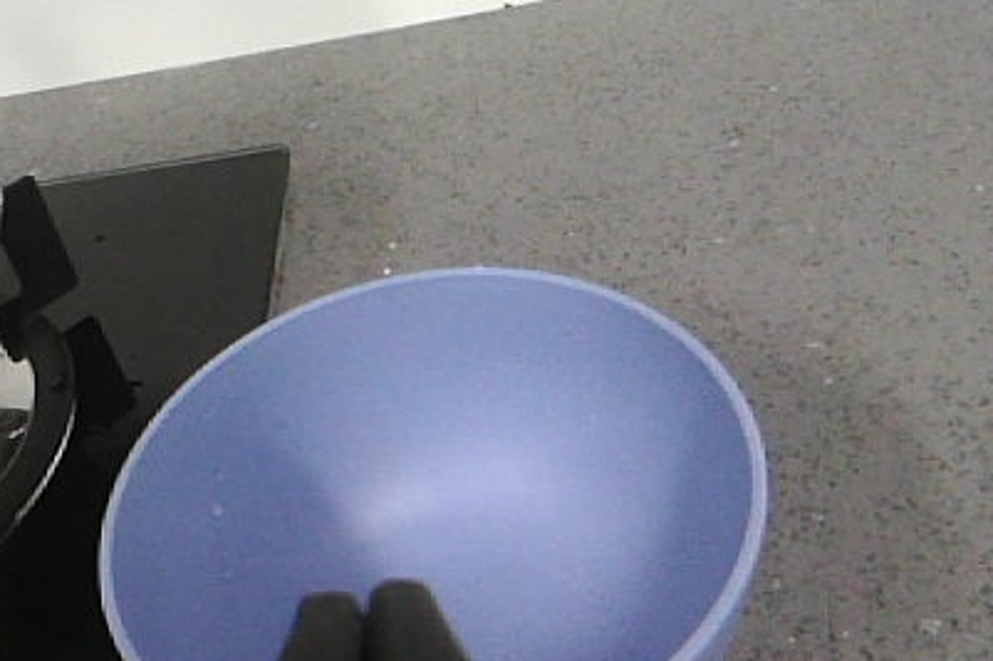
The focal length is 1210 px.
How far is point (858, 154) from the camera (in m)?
0.45
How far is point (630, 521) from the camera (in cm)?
32.8
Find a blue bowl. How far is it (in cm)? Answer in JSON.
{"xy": [516, 441], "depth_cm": 35.3}
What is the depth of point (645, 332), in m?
0.30
